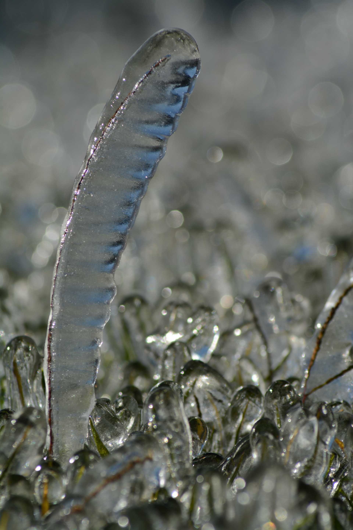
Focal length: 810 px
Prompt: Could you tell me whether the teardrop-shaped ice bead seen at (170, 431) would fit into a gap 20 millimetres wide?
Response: Yes.

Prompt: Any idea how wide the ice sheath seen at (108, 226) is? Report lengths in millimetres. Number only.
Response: 13

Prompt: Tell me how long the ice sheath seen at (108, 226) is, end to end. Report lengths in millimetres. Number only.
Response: 91

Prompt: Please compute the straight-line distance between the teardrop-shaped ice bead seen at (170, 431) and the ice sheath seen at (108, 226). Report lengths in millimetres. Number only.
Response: 44

